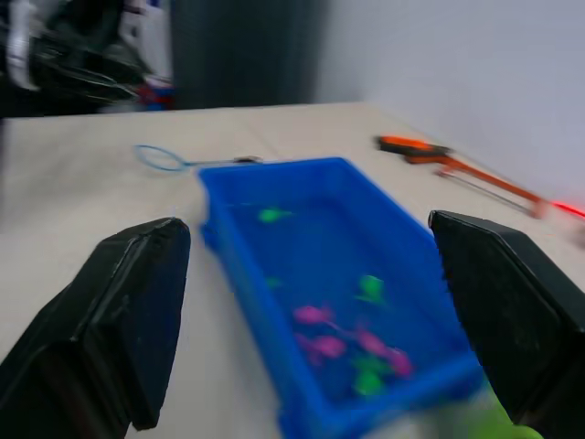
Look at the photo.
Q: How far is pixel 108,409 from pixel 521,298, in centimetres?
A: about 7.5 cm
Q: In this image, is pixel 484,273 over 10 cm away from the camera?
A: no
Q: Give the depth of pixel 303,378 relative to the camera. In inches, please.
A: about 8.5 in
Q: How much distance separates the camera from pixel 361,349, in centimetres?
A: about 30.0 cm
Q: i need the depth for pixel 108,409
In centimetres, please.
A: about 6.1 cm
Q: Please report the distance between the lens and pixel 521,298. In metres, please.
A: about 0.064 m
